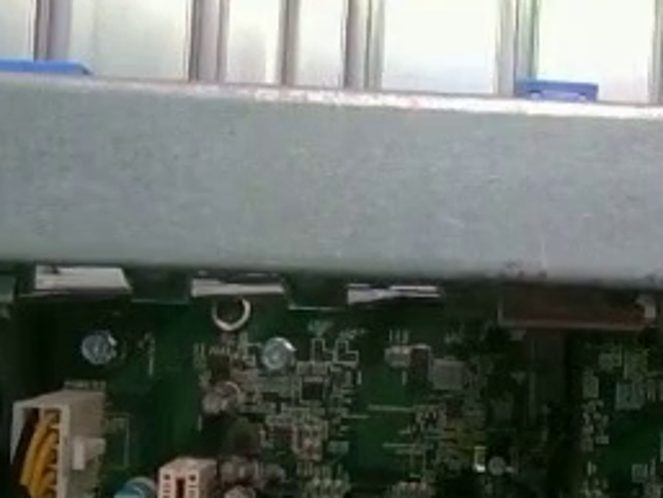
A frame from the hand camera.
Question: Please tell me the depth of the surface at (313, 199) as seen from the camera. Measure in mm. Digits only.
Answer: 91

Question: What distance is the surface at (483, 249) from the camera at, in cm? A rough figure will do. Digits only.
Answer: 9

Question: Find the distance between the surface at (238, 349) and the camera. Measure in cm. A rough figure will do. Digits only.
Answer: 25

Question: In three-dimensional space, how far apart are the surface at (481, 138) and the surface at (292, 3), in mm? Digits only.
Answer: 189

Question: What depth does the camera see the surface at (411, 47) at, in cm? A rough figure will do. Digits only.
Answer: 26

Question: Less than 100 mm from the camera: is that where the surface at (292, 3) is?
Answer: No.

